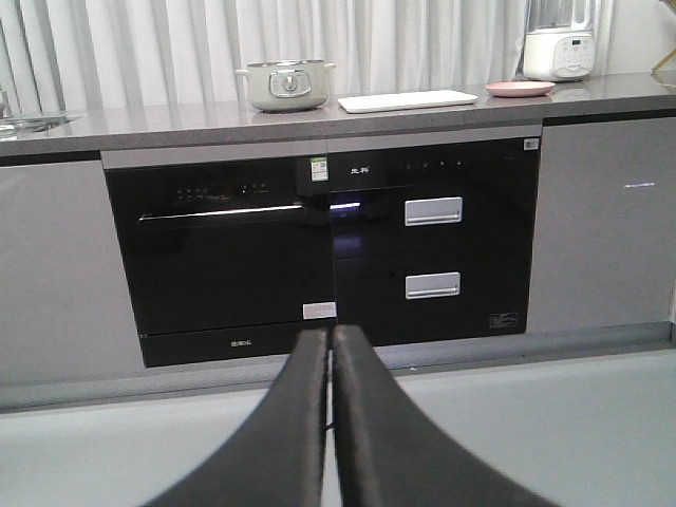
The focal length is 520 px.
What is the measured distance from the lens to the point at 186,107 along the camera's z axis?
178.0 cm

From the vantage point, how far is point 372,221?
147.3 centimetres

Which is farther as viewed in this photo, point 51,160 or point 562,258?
point 562,258

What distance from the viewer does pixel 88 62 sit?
6.202 ft

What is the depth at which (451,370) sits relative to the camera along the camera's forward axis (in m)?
1.660

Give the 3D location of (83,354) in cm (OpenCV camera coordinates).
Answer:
(-70.4, 36.1, 154.0)

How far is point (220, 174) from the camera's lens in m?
1.393

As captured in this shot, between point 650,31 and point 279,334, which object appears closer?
point 279,334

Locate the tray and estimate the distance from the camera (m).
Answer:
[409,100], 1.555 m

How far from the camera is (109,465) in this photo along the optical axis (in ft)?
4.478

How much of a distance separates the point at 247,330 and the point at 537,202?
91.5 cm

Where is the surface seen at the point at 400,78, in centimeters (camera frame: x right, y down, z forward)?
(28.6, -57.5, 196.9)

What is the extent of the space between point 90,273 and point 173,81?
0.821 m

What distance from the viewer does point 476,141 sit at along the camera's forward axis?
1.414 meters

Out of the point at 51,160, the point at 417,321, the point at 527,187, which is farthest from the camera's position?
the point at 417,321

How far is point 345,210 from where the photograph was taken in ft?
4.777

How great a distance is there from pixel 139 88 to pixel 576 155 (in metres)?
1.489

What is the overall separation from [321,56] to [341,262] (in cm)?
82.3

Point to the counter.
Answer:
[160, 118]
